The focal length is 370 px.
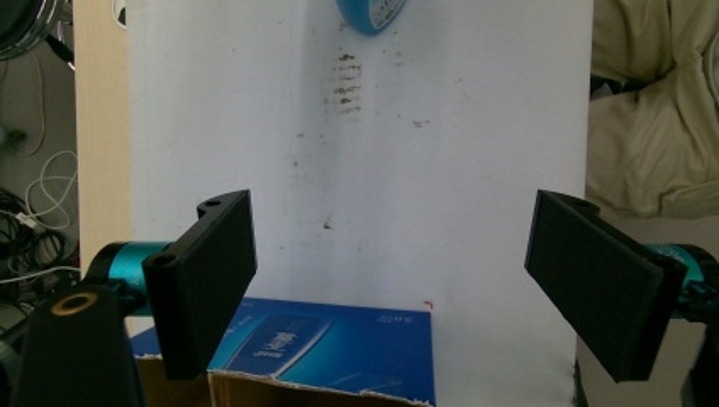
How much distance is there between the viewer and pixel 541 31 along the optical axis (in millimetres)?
355

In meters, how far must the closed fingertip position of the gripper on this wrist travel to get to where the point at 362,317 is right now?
0.281

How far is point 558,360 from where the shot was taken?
0.372 m

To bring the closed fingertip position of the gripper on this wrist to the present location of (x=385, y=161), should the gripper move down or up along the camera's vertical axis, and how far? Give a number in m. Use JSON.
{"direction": "up", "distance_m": 0.051}

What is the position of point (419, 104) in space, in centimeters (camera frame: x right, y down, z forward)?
(6.2, -10.2, 37.8)

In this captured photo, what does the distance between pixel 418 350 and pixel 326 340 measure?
0.263ft

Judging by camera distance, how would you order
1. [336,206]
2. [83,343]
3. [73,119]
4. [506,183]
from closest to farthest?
[83,343] → [506,183] → [336,206] → [73,119]

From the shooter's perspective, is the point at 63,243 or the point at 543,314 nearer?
the point at 543,314

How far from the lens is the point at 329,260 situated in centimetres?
40.3

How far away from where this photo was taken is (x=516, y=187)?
14.47 inches

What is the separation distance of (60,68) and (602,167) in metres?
1.447

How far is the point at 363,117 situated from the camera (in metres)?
0.388

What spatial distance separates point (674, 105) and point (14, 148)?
1662mm

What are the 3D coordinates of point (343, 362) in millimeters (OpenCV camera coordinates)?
(-13, 124, 288)

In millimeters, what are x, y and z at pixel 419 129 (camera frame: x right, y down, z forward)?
(62, -76, 379)

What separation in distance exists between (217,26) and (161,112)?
0.388 feet

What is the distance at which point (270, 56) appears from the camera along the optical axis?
0.400m

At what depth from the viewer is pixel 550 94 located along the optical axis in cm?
35.7

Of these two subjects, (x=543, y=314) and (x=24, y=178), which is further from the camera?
(x=24, y=178)

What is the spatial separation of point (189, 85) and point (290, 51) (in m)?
0.125

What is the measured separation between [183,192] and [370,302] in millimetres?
249

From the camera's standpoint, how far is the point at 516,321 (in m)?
0.376

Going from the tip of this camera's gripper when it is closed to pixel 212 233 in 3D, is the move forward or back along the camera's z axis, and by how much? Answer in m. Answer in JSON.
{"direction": "back", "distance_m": 0.033}

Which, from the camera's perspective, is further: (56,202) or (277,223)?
(56,202)

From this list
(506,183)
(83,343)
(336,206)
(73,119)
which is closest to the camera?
(83,343)

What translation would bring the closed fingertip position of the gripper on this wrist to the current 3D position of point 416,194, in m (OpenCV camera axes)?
(0.049, -0.017, 0.270)

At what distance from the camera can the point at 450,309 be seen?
0.385 metres
